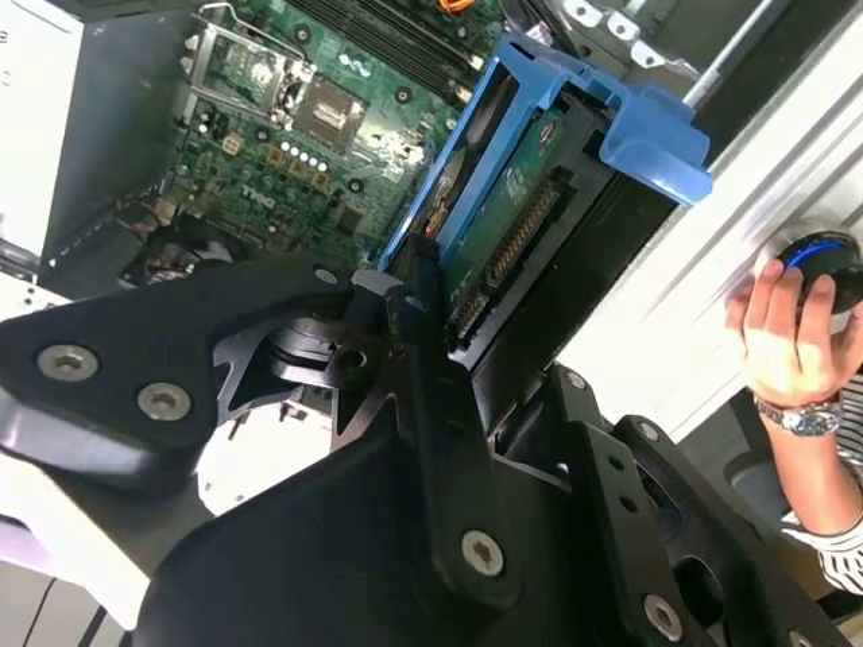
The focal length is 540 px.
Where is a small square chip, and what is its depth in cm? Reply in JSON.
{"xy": [331, 113], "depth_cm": 37.4}
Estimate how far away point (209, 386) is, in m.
0.073
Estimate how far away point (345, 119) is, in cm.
37.5
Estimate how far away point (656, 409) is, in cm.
53.7
